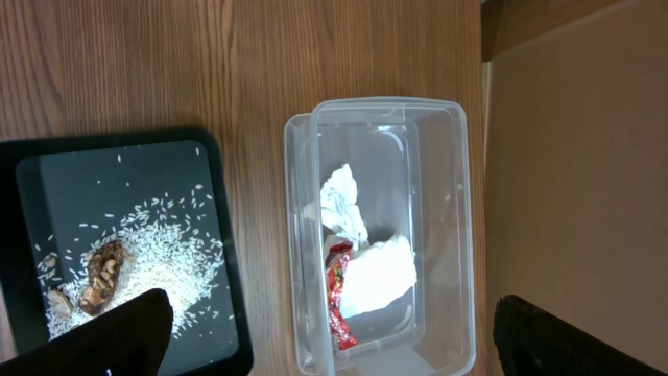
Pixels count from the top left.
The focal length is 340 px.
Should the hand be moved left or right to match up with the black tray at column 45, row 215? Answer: Left.
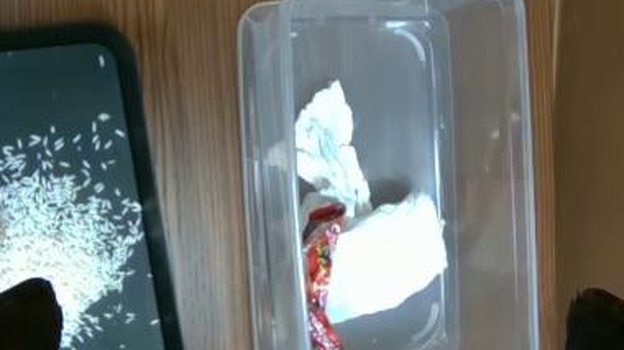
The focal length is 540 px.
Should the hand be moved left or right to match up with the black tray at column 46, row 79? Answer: Left.
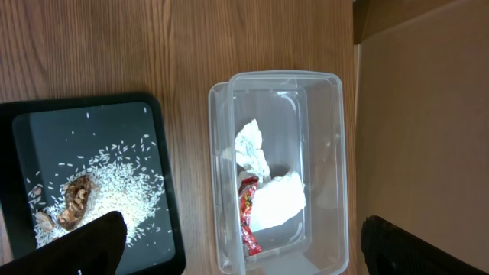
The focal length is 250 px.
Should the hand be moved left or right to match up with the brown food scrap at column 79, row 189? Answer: Left.
